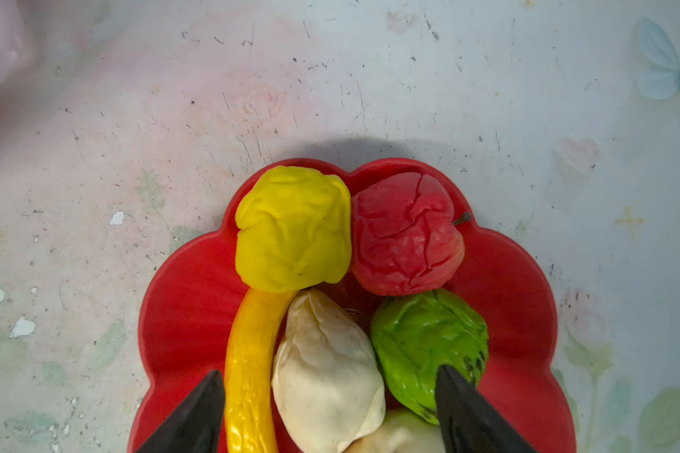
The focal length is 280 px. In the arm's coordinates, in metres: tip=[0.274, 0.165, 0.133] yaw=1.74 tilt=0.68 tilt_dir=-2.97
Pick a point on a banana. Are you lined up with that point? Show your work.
Banana: pixel (251, 371)
Going straight down, the gripper lands at: (324, 344)
Gap right in the picture ≈ -0.042 m
Gap up in the picture ≈ -0.016 m
Picture right, in the arm's axes = (cos(yaw), sin(yaw)) = (cos(1.74), sin(1.74)) = (-0.168, 0.986)
Picture up, in the arm's axes = (-sin(yaw), cos(yaw)) = (-0.986, -0.168)
Move = gap right × picture right + gap up × picture up = -0.042 × (-0.168, 0.986) + (-0.016) × (-0.986, -0.168) = (0.023, -0.039) m
New position = tip + move = (0.274, 0.165) + (0.023, -0.039) = (0.297, 0.126) m
Length of the move = √(0.023² + (-0.039)²) = 0.045 m
Lined up (within 0.02 m)? 0.045 ≥ 0.02, so no
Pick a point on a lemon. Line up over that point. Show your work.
Lemon: pixel (292, 227)
Going straight down, the gripper lands at: (324, 344)
Gap right in the picture ≈ -0.014 m
Gap up in the picture ≈ 0.055 m
Picture right, in the arm's axes = (cos(yaw), sin(yaw)) = (cos(1.74), sin(1.74)) = (-0.168, 0.986)
Picture up, in the arm's axes = (-sin(yaw), cos(yaw)) = (-0.986, -0.168)
Move = gap right × picture right + gap up × picture up = -0.014 × (-0.168, 0.986) + 0.055 × (-0.986, -0.168) = (-0.052, -0.023) m
New position = tip + move = (0.274, 0.165) + (-0.052, -0.023) = (0.222, 0.142) m
Length of the move = √((-0.052)² + (-0.023)²) = 0.057 m
Lined up before moving (within 0.02 m)? 0.057 ≥ 0.02, so no
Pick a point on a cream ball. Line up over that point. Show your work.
Cream ball: pixel (327, 376)
Going straight down, the gripper lands at: (324, 344)
Gap right in the picture ≈ 0.002 m
Gap up in the picture ≈ -0.013 m
Picture right, in the arm's axes = (cos(yaw), sin(yaw)) = (cos(1.74), sin(1.74)) = (-0.168, 0.986)
Picture up, in the arm's axes = (-sin(yaw), cos(yaw)) = (-0.986, -0.168)
Move = gap right × picture right + gap up × picture up = 0.002 × (-0.168, 0.986) + (-0.013) × (-0.986, -0.168) = (0.012, 0.004) m
New position = tip + move = (0.274, 0.165) + (0.012, 0.004) = (0.286, 0.169) m
Length of the move = √(0.012² + 0.004²) = 0.013 m
Lined up before moving (within 0.02 m)? 0.013 < 0.02, so yes
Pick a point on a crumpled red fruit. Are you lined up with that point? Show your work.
Crumpled red fruit: pixel (405, 234)
Going straight down, the gripper lands at: (324, 344)
Gap right in the picture ≈ 0.043 m
Gap up in the picture ≈ 0.054 m
Picture right, in the arm's axes = (cos(yaw), sin(yaw)) = (cos(1.74), sin(1.74)) = (-0.168, 0.986)
Picture up, in the arm's axes = (-sin(yaw), cos(yaw)) = (-0.986, -0.168)
Move = gap right × picture right + gap up × picture up = 0.043 × (-0.168, 0.986) + 0.054 × (-0.986, -0.168) = (-0.060, 0.033) m
New position = tip + move = (0.274, 0.165) + (-0.060, 0.033) = (0.214, 0.198) m
Length of the move = √((-0.060)² + 0.033²) = 0.068 m
Lined up (within 0.02 m)? 0.068 ≥ 0.02, so no
